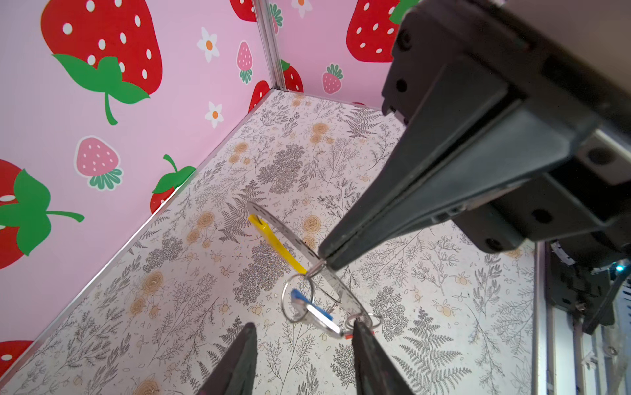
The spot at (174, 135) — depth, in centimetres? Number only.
52.9
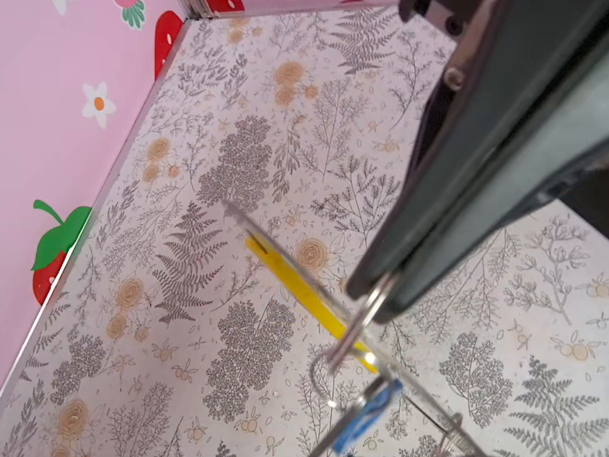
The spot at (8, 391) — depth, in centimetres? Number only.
50.5
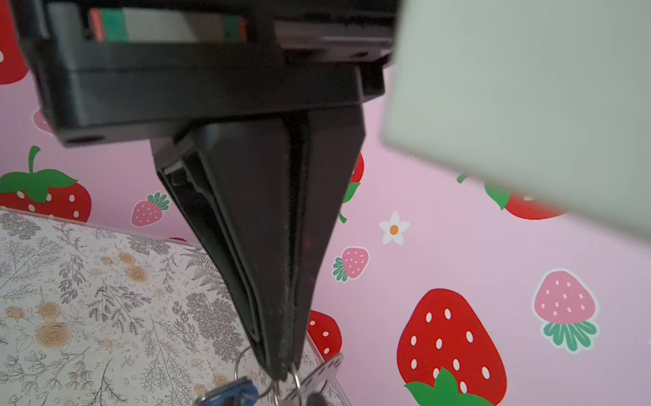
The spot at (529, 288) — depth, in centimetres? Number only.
54.0
